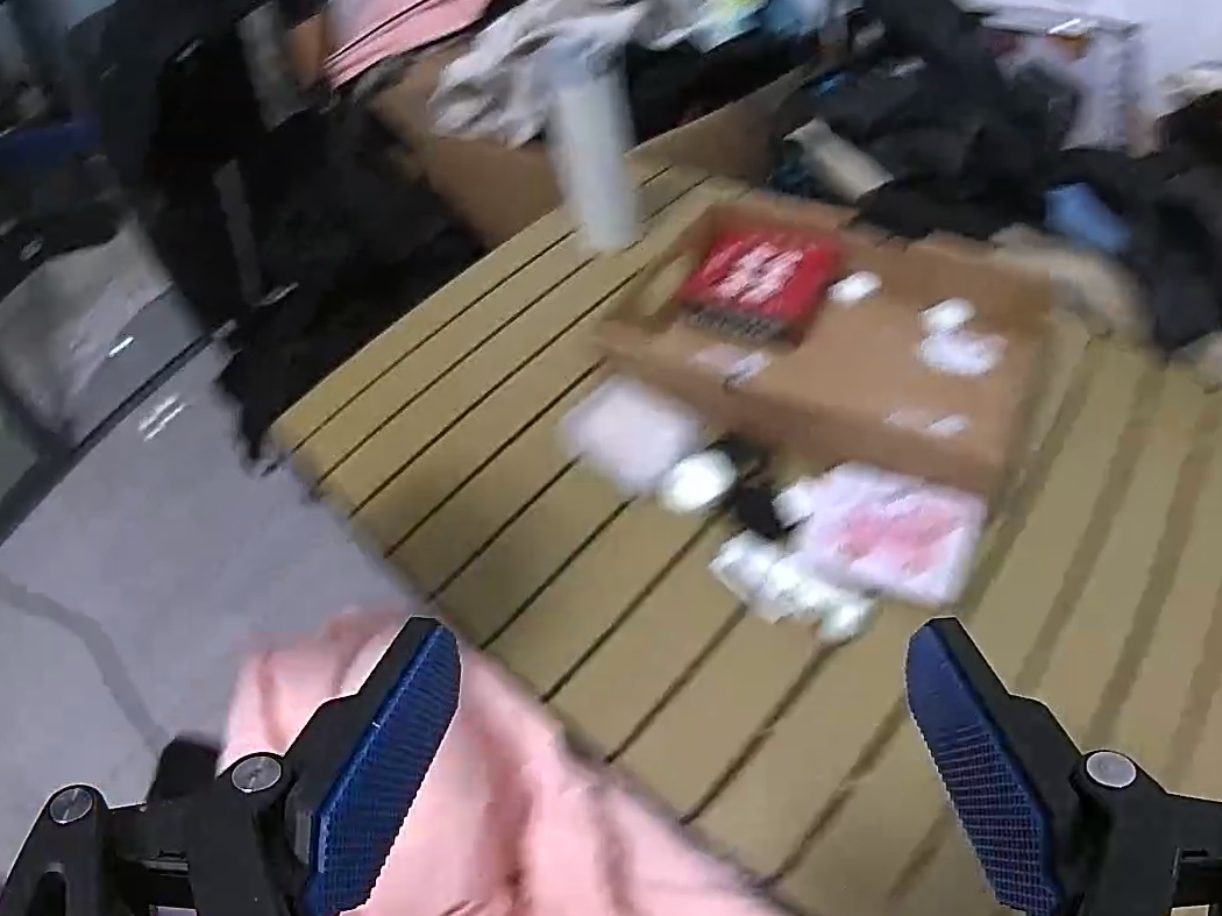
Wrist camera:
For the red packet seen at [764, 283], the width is 0.12 m.
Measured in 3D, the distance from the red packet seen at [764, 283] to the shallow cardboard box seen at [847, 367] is 0.10 m.
